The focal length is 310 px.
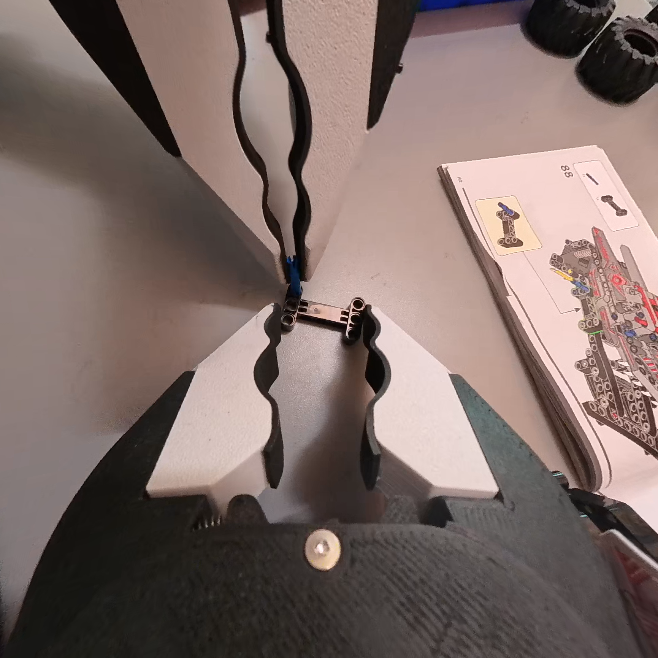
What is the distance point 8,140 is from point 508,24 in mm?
360

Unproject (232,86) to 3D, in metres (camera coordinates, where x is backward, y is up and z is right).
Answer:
(-0.084, 0.065, -0.026)

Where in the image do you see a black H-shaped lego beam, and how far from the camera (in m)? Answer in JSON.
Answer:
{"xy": [322, 314], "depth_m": 0.151}

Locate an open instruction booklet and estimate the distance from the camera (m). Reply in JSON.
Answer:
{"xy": [573, 307], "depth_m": 0.172}

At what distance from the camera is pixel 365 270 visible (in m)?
0.170

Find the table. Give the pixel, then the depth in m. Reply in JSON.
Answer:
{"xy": [76, 267], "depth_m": 0.146}

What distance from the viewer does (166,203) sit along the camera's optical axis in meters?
0.164

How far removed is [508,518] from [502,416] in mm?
111

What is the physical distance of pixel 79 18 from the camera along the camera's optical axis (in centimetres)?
7.0

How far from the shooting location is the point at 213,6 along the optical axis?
0.073 metres

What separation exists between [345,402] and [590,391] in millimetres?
120

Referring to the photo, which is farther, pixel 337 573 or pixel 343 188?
pixel 343 188

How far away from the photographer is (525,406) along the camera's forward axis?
0.520 ft

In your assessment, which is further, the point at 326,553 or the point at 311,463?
the point at 311,463

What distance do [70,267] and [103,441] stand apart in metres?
0.085

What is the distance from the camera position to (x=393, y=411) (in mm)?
79

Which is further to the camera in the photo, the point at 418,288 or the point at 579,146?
the point at 579,146

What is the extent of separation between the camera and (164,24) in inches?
2.88

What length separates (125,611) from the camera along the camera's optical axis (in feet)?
0.136

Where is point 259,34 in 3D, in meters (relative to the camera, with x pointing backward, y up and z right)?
(-0.213, 0.201, -0.048)
